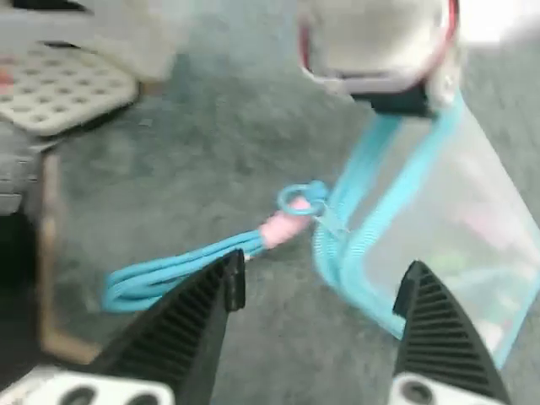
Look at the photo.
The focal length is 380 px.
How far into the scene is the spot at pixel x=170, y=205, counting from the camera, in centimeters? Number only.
23

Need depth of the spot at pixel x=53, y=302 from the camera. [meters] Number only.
0.20

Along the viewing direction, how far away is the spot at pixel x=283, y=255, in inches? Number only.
10

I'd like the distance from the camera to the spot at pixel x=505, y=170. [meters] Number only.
0.31

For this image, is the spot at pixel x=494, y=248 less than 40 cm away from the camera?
Yes.

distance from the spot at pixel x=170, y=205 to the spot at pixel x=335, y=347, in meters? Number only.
0.14

